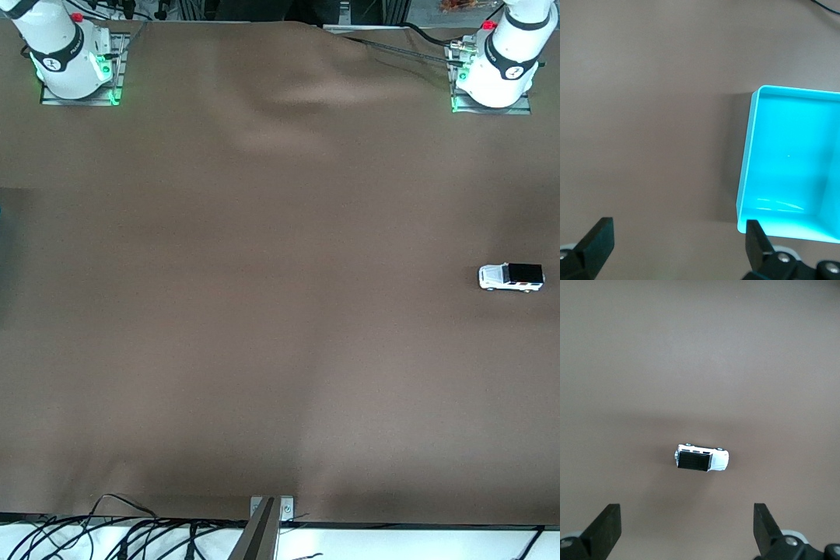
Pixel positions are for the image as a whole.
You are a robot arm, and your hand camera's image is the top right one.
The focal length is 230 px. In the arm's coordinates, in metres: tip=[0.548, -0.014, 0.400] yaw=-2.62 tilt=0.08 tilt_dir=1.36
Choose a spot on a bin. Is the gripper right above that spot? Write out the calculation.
Bin: at (747, 157)
Where the gripper would land: (698, 137)
Offset right in the picture ≈ 0.107 m
Offset up in the picture ≈ -0.033 m
Picture right, in the arm's axes = (cos(yaw), sin(yaw)) = (cos(-2.62), sin(-2.62)) = (-0.867, -0.498)
Picture up, in the arm's axes = (-sin(yaw), cos(yaw)) = (0.498, -0.867)
Move = offset right × picture right + offset up × picture up = 0.107 × (-0.867, -0.498) + (-0.033) × (0.498, -0.867) = (-0.109, -0.025) m
Goal = tip + move = (0.548, -0.014) + (-0.109, -0.025) = (0.439, -0.039) m
Distance to move = √((-0.109)² + (-0.025)²) = 0.112 m
Lined up (within 0.02 m)? 0.112 ≥ 0.02, so no
